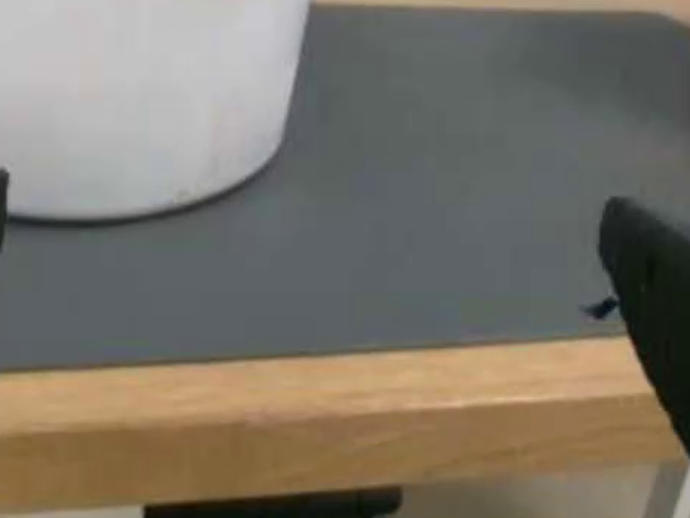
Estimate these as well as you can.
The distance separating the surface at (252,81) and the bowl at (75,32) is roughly 7.6 cm.
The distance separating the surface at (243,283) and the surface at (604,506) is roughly 135.5 cm.
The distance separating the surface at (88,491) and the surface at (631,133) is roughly 33.9 cm.
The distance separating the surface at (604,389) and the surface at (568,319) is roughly 3.2 cm.
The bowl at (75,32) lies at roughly 24.6 cm from the camera.
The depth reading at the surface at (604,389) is 24.6 cm.
